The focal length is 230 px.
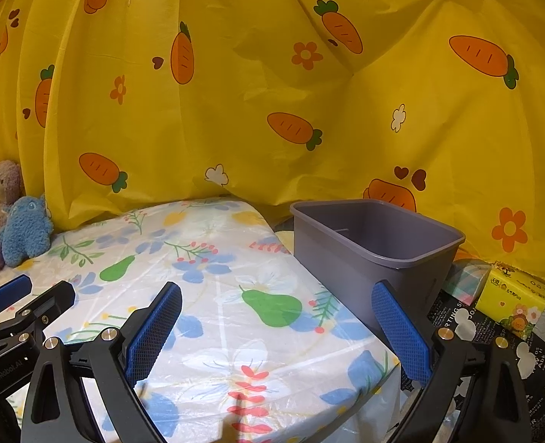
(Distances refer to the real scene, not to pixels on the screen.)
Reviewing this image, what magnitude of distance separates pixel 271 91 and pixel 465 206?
1.832 ft

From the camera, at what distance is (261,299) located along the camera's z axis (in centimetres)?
29.4

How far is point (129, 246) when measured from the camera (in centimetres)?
43.2

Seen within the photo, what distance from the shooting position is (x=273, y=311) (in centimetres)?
27.4

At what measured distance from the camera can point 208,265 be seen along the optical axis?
0.37 metres

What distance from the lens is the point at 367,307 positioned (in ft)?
0.79

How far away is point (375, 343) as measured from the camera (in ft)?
0.69

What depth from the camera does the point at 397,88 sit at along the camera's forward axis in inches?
17.35

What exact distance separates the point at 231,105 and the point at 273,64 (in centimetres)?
16.4

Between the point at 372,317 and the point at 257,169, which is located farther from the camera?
the point at 257,169

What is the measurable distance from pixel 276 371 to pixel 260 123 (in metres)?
0.59

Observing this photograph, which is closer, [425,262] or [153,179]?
[425,262]

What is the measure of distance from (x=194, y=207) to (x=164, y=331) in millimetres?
502

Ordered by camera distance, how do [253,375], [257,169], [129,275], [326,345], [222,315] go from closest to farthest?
[253,375] < [326,345] < [222,315] < [129,275] < [257,169]

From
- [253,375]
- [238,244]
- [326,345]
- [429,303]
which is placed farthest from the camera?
[238,244]

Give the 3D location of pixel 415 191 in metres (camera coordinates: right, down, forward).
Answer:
(0.345, -0.073, 0.488)

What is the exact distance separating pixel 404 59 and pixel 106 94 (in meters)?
0.77

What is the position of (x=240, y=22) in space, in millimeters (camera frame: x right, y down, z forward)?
(-88, -533, 456)

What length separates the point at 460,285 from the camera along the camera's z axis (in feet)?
1.07

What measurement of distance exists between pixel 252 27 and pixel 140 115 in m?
0.37

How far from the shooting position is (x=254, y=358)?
0.687ft

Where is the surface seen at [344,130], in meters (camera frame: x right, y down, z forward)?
(0.210, -0.264, 0.627)

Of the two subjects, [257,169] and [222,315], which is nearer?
[222,315]
